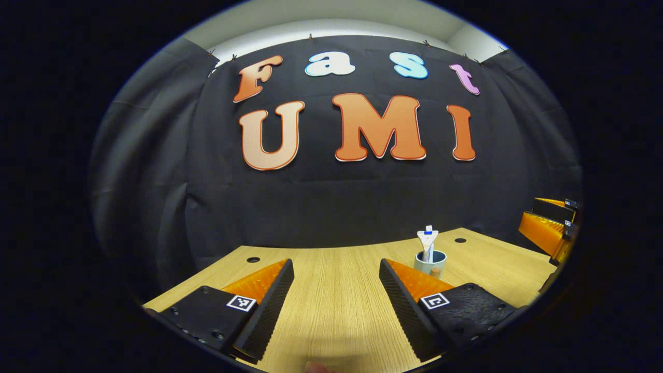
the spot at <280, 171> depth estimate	50.5 cm
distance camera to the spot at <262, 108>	47.5 cm
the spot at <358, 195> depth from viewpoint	50.8 cm
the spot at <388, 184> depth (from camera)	49.6 cm
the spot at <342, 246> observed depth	54.0 cm
